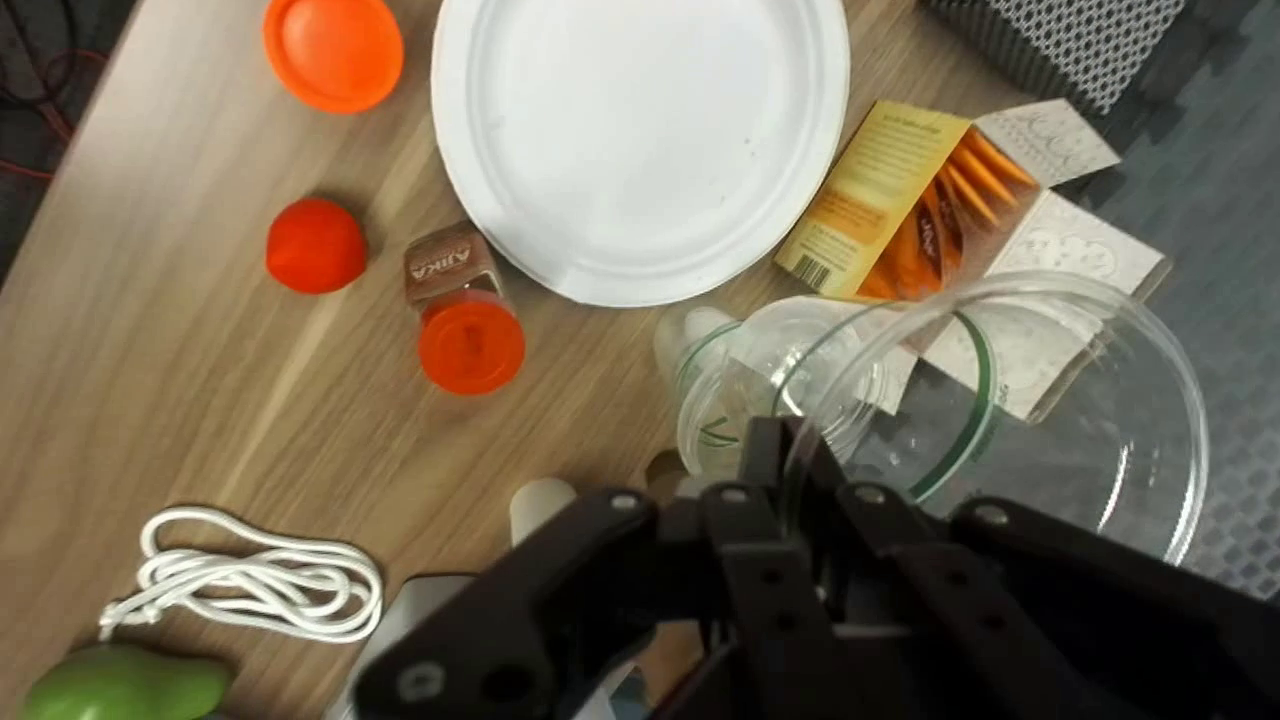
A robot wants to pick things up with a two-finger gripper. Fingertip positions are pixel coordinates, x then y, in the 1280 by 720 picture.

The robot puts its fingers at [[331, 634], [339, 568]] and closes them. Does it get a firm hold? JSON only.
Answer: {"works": true}

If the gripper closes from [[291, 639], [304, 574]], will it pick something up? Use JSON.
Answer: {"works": true}

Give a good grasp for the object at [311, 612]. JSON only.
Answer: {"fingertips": [[298, 642], [364, 557]]}

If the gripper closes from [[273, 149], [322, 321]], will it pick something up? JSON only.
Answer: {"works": true}

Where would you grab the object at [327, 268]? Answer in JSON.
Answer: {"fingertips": [[300, 310], [329, 156]]}

